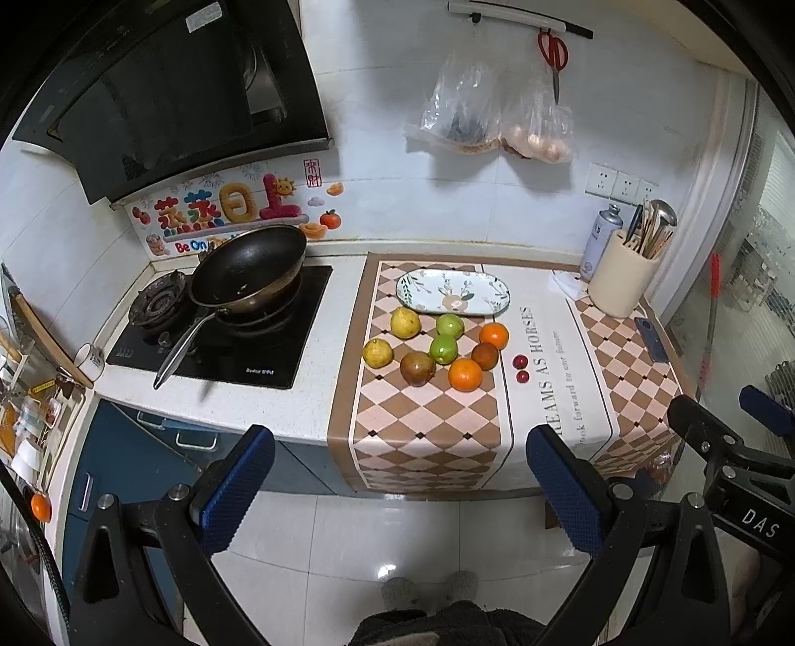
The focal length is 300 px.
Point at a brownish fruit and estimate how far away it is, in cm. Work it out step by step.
Position in the image: (418, 366)
Edge pixels: (405, 380), (429, 355)
Size in pixels = √((429 − 405)² + (380 − 355)²) = 35 px
Real size ≈ 6.3 cm
Depth = focal length × real size / size in pixels = 300 × 6.3 / 35 = 54.0 cm
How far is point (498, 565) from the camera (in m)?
0.910
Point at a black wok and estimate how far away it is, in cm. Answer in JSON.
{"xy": [247, 272], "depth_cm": 72.5}
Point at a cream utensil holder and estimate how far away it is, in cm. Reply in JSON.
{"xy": [622, 277], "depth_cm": 60.1}
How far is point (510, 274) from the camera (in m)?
0.795
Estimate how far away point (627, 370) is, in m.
0.570
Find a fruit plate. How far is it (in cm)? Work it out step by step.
Position in the image: (423, 290)
Edge pixels: (395, 288), (509, 296)
Size in pixels = √((509 − 395)² + (296 − 288)²) = 114 px
Real size ≈ 28.0 cm
Depth = focal length × real size / size in pixels = 300 × 28.0 / 114 = 73.7 cm
